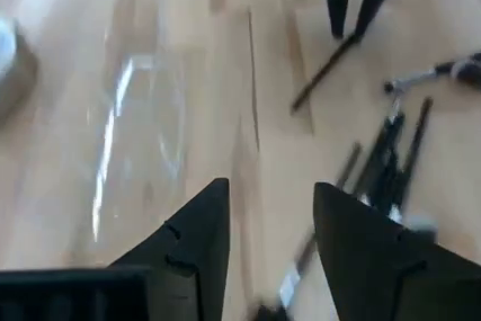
How much approach distance remains between the fingertips and the holder at pixel column 139, row 141? Report lengths in centimetres. Roughly is fine. Number only.
Answer: 17
Based on this wrist cam shot, is the holder at pixel column 139, row 141 left of where the TCP is now? (yes/no)
Answer: Yes.
